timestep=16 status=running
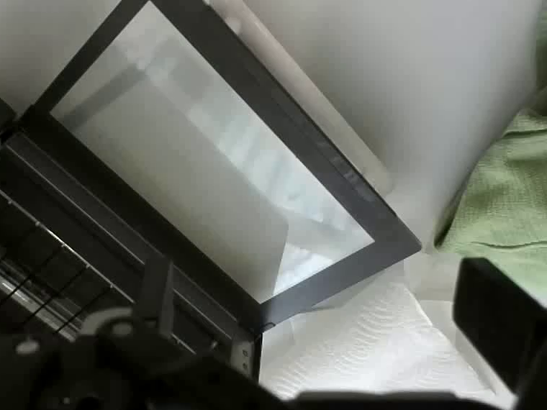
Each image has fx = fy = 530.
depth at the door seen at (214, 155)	440mm
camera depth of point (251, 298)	488mm
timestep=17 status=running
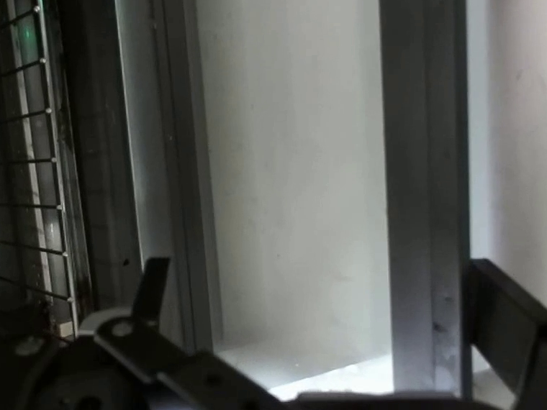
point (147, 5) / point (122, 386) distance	231mm
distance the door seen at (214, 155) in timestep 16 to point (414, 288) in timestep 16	221mm
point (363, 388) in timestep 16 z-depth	488mm
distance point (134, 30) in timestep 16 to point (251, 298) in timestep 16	256mm
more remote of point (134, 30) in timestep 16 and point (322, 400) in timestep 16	Point (134, 30) in timestep 16
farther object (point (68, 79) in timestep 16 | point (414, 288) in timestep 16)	Point (414, 288) in timestep 16
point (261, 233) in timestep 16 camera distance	473mm
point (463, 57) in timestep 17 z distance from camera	153mm
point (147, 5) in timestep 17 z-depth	281mm
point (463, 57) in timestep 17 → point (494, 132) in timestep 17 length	34mm
